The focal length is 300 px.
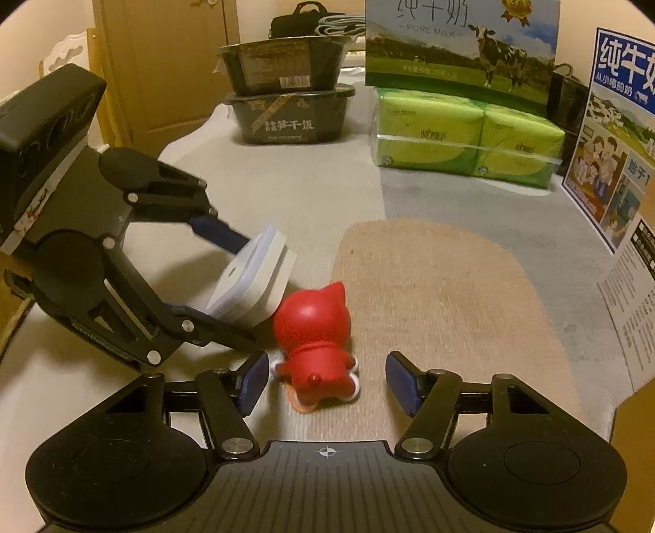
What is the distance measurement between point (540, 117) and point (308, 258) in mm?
391

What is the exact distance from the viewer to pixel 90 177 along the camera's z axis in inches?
5.29

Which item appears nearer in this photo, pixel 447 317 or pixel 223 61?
pixel 447 317

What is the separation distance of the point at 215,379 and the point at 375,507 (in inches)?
2.56

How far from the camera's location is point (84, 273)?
11.4 centimetres

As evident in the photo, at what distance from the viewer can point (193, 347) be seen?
192 mm

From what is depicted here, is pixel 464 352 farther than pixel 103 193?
Yes

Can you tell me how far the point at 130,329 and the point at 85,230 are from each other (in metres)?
0.061

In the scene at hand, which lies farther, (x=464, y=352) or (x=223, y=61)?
(x=223, y=61)

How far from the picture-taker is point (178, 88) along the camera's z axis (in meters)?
1.304

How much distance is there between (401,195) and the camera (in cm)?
31.2

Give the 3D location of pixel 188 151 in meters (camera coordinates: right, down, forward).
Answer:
(-0.230, -0.223, 0.446)

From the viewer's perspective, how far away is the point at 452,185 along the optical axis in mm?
331

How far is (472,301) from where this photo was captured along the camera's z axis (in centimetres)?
21.2

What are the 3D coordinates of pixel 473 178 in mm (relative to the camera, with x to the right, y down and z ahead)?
(191, -136, 347)

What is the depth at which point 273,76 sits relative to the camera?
0.359m

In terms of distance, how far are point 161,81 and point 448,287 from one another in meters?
1.851
